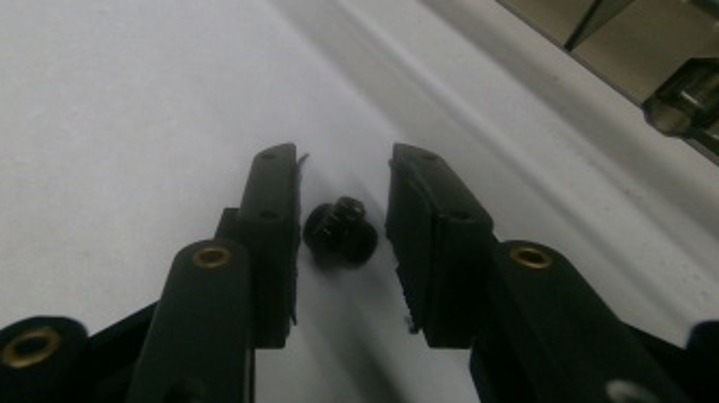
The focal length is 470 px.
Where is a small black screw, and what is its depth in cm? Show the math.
Position in the image: (340, 236)
Edges: (324, 203), (353, 266)
Apparent size = sqrt((353 - 324)^2 + (266 - 203)^2) = 69 px
Actual size: about 1.6 cm
Depth = focal length * actual size / apparent size = 470 * 1.6 / 69 = 10.9 cm
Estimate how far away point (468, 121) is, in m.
0.126
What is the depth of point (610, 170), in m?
0.119
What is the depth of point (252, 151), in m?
0.123
